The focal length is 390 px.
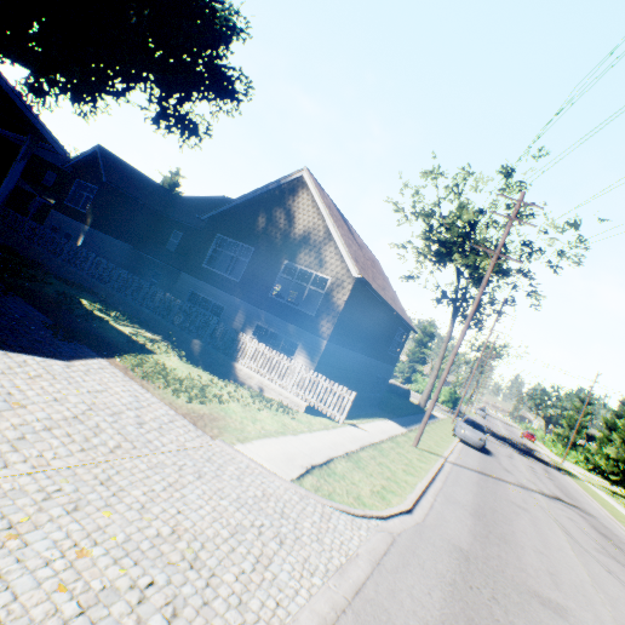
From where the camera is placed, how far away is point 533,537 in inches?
461

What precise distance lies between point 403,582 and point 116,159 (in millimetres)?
32237

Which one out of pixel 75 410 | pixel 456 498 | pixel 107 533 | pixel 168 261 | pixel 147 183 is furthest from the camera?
pixel 147 183

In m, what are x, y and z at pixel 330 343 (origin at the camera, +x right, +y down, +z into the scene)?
(0.84, 1.44, 18.63)

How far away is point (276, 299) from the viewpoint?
19.8 m

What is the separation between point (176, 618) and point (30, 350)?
687cm

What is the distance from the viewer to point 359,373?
24.3 meters

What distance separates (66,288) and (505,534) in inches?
704

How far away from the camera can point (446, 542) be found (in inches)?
331

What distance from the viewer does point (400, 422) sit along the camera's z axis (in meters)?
21.4

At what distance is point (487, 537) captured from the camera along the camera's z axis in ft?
32.5

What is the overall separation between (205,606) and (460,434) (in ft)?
79.0

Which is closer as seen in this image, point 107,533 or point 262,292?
point 107,533

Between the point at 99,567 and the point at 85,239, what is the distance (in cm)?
2832

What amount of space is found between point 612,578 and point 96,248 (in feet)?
105

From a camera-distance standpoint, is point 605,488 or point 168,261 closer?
point 168,261

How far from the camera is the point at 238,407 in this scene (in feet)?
36.1

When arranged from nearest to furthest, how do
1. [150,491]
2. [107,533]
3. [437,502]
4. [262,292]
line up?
[107,533] < [150,491] < [437,502] < [262,292]

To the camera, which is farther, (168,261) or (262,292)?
(168,261)

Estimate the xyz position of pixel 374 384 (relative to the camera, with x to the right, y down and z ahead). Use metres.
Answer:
(4.52, 5.16, 28.28)

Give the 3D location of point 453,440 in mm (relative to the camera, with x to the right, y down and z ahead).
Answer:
(8619, 7751, 23928)

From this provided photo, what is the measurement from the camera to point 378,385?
29.5 metres

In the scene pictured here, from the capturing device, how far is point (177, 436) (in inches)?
295
